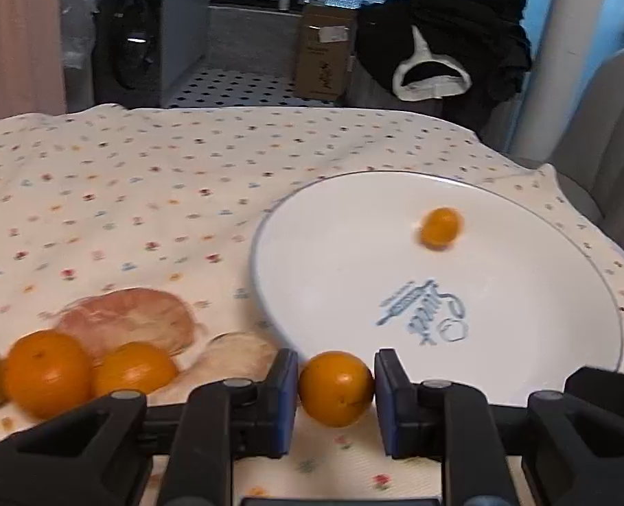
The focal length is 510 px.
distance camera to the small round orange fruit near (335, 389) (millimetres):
135
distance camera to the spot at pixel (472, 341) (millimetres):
270
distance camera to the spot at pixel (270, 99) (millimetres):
2388
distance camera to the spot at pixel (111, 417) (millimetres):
87
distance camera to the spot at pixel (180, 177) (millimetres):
374
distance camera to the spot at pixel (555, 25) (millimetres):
1059
